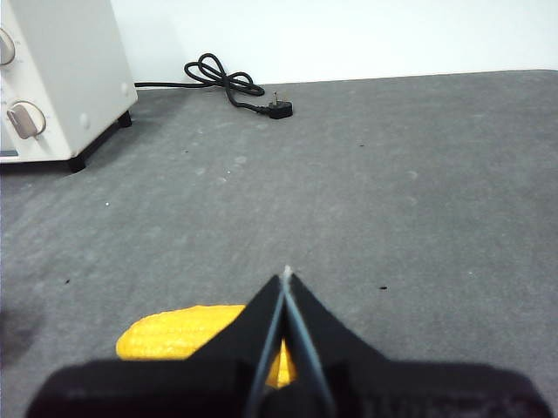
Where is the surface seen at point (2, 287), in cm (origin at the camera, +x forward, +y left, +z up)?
(31.4, 22.6, -6.4)

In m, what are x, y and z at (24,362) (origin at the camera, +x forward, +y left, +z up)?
(0.253, 0.168, -0.100)

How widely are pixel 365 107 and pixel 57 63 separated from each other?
40.4cm

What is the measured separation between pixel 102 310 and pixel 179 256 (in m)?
0.07

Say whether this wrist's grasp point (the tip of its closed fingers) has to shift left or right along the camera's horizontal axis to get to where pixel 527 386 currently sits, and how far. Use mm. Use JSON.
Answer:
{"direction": "right", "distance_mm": 34}

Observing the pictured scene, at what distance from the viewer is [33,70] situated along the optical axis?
1.284 feet

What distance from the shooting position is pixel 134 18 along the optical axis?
68.7cm

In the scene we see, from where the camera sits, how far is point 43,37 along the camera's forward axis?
0.40 m

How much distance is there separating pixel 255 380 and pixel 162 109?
64.1 centimetres

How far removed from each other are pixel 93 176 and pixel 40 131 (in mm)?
71

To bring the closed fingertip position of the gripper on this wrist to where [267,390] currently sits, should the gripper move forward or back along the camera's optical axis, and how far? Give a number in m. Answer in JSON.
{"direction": "back", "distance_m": 0.039}

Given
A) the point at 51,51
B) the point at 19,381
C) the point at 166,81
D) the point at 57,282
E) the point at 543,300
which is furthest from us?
the point at 166,81

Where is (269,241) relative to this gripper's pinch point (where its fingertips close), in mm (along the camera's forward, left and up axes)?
(207, 14, -4)

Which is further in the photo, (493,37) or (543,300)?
(493,37)

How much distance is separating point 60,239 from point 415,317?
314 millimetres

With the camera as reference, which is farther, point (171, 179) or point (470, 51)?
point (470, 51)

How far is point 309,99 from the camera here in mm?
646

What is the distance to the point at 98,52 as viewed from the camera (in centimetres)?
50.0

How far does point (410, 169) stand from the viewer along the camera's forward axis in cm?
42.8

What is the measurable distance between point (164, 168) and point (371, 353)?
42.9cm

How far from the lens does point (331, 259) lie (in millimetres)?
316

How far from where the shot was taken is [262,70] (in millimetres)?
724

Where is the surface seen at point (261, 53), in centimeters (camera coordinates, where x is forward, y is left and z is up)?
(70.8, 4.3, 27.7)

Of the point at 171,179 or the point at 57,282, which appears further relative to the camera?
the point at 171,179

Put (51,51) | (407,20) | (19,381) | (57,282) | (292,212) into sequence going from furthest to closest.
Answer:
(407,20)
(51,51)
(292,212)
(57,282)
(19,381)

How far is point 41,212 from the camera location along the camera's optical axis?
0.40 meters

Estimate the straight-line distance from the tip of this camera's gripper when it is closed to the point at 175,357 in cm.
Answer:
11.0
